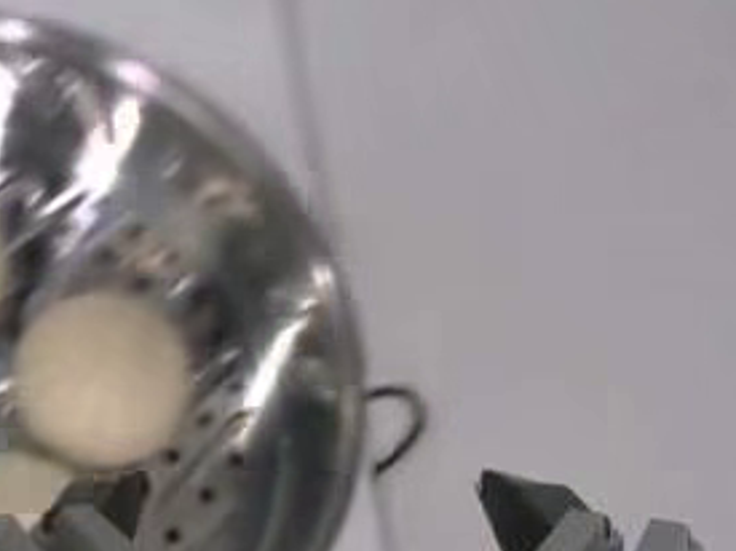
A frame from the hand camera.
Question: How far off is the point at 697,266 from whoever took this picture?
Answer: It's roughly 0.410 m from the lens.

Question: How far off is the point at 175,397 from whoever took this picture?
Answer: It's roughly 0.364 m from the lens.

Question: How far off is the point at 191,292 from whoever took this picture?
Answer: It's roughly 0.425 m from the lens.

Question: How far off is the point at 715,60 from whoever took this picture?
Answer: It's roughly 0.416 m from the lens.

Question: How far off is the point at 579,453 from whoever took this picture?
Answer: It's roughly 0.456 m from the lens.

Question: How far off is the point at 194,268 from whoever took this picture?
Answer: It's roughly 0.428 m from the lens.

